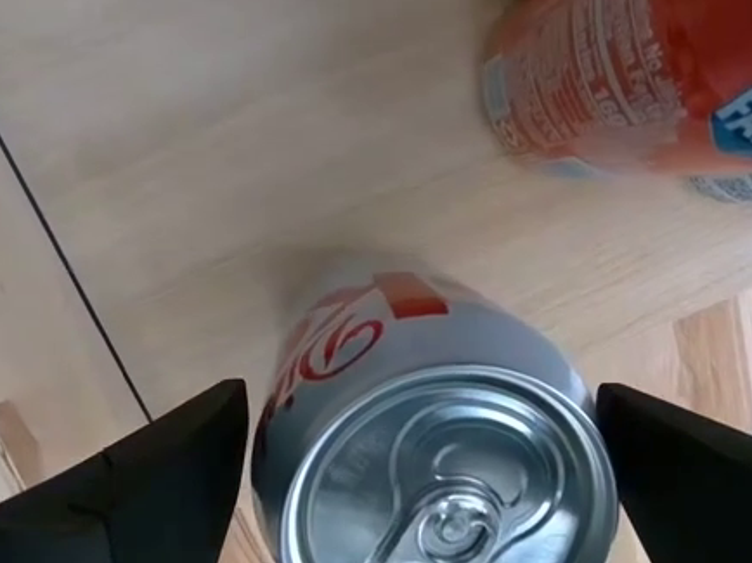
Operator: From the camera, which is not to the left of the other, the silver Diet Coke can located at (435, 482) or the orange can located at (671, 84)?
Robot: the orange can
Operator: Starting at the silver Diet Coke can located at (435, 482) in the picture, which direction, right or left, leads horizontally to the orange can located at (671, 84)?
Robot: right
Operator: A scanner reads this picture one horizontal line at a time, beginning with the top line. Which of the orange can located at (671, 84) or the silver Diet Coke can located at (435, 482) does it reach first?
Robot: the orange can
